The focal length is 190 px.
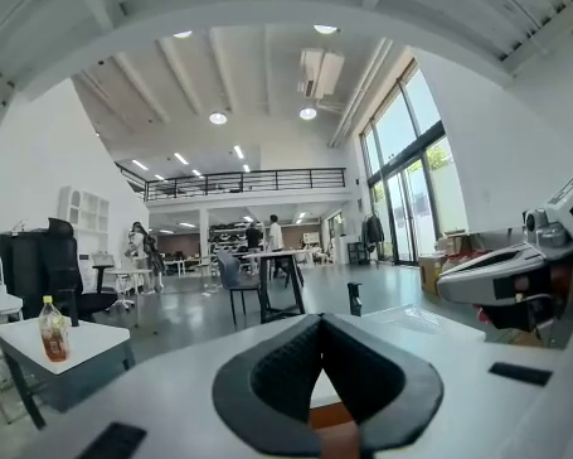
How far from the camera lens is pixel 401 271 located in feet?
11.847

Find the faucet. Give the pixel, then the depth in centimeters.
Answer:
[354,298], 67.2 centimeters

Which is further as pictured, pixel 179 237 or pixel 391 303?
pixel 179 237

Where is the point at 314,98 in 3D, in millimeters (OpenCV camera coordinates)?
(795, -4246, 5350)

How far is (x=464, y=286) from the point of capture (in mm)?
122

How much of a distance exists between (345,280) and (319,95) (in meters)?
4.990

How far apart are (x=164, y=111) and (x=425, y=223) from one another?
892.7cm

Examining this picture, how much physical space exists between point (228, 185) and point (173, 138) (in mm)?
3173

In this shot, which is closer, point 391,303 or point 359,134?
point 391,303

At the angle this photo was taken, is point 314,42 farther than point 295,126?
No

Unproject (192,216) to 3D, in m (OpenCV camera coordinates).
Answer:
(-3.376, -0.443, 6.566)

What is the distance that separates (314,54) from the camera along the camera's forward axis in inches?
132.77

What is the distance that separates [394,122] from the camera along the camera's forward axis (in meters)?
3.786

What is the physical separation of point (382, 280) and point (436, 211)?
170.2 centimetres

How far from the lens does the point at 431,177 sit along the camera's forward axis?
116.63 inches

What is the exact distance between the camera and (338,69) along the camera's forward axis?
12.153ft

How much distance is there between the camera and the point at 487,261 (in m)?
0.134

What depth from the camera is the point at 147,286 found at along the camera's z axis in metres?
3.723
